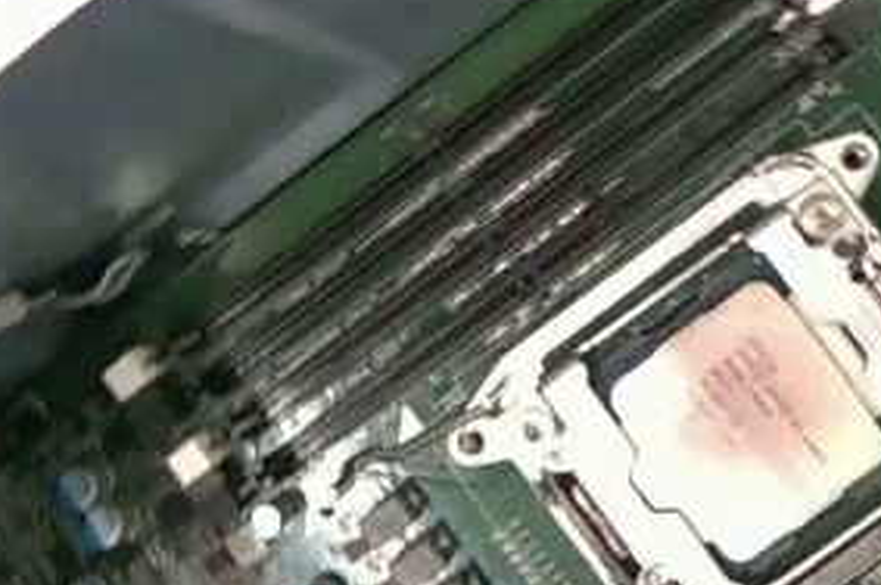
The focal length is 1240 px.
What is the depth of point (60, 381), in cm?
24.9
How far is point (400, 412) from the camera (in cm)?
24.6
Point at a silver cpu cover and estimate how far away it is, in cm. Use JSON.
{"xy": [770, 434], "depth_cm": 23.5}
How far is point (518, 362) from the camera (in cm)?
24.4
